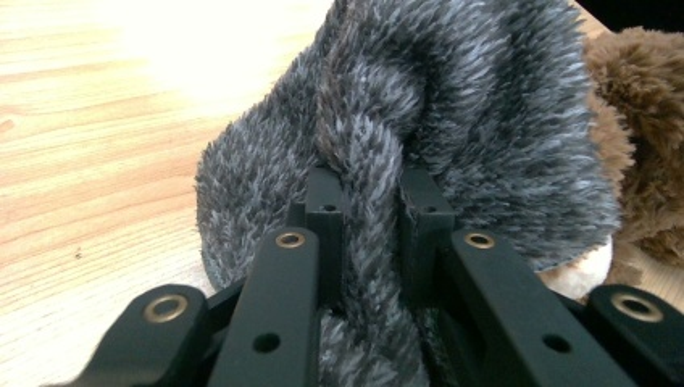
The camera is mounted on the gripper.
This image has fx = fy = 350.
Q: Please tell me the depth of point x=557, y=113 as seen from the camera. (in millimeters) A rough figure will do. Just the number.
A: 92
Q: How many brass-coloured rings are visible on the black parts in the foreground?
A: There are four brass-coloured rings visible.
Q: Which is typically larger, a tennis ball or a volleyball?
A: A volleyball is typically larger than a tennis ball.
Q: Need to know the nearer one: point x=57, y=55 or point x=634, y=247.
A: point x=57, y=55
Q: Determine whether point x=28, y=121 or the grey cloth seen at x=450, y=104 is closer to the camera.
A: grey cloth seen at x=450, y=104
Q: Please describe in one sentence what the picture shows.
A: A black two-fingered gripper holds a piece of grey, fur-like material above a light wooden surface, with a fluffy brown object at the right.
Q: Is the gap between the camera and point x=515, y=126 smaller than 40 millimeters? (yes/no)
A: no
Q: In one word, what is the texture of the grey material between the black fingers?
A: Furry
